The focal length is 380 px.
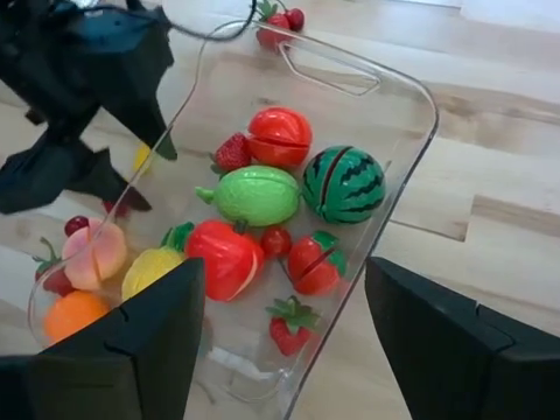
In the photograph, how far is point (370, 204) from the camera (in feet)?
0.916

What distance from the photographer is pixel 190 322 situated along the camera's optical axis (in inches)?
3.38

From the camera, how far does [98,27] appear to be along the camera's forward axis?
0.213m

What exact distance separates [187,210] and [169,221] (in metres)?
0.018

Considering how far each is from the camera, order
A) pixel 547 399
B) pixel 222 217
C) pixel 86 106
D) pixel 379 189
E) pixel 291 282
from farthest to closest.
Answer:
pixel 222 217, pixel 291 282, pixel 379 189, pixel 86 106, pixel 547 399

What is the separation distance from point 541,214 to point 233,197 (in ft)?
0.805

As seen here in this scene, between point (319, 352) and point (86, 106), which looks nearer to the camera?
point (86, 106)

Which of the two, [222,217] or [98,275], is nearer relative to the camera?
[98,275]

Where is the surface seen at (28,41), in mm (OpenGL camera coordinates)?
(-142, 95, -205)

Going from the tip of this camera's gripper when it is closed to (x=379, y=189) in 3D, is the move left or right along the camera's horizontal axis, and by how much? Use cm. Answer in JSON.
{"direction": "right", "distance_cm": 6.7}

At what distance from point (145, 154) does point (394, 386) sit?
293 millimetres

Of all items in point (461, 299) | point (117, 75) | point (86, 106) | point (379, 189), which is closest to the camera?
point (461, 299)

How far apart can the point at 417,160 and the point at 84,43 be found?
0.877ft

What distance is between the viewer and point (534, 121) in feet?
1.101

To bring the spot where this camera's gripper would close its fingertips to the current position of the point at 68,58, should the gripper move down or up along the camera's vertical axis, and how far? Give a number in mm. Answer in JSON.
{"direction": "up", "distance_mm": 106}

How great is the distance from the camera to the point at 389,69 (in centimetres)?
36.6

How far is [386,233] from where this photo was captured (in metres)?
0.320

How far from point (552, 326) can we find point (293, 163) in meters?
0.227

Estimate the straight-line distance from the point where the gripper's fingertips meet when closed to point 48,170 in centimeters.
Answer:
17.1

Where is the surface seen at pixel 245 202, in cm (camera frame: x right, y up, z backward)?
(-2.6, 0.6, -28.8)

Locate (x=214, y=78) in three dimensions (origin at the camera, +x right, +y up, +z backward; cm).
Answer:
(-6.7, 13.3, -38.3)

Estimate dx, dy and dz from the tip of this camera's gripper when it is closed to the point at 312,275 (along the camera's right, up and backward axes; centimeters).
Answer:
(1.8, -3.0, -17.1)

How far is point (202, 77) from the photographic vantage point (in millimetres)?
385

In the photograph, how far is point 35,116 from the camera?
24.5 cm

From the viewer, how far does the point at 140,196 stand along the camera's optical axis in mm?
290

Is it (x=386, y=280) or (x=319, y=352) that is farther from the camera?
(x=319, y=352)

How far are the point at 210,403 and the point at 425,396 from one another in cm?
25.5
